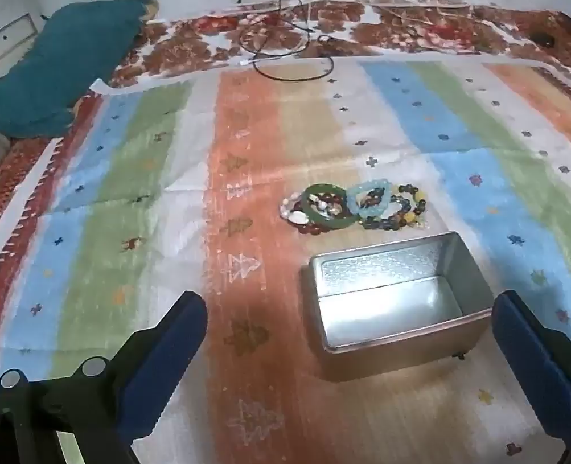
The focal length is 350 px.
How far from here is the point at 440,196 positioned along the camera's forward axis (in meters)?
0.429

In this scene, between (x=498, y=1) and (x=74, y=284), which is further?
(x=498, y=1)

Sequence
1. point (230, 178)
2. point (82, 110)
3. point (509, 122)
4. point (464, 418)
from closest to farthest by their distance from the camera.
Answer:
point (464, 418) → point (230, 178) → point (509, 122) → point (82, 110)

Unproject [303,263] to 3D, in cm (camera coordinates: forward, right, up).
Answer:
(38.2, 1.9, -3.4)

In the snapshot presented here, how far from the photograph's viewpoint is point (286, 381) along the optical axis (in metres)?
0.288

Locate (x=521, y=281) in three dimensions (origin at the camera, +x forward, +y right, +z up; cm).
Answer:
(32.6, 25.9, -6.2)

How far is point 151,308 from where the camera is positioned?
35.2 centimetres

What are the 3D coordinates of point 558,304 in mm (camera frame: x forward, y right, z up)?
(295, 295, -90)

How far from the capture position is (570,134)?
20.37 inches

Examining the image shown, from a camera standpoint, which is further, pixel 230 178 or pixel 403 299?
pixel 230 178

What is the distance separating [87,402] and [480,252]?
1.315 ft

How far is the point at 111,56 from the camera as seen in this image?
2.636 ft

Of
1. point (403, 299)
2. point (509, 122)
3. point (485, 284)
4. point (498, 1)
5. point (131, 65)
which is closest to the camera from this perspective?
point (485, 284)

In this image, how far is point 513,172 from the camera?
1.474 feet

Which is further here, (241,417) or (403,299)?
(403,299)

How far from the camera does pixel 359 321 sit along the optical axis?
32.3 cm

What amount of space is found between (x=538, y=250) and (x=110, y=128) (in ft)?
2.521

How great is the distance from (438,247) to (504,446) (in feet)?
0.653

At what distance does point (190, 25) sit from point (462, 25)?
0.868 m

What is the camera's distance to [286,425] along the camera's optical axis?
259 mm

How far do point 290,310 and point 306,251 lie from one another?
8.1cm

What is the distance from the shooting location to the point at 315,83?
2.223 ft

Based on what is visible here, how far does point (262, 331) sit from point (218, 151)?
1.048 ft
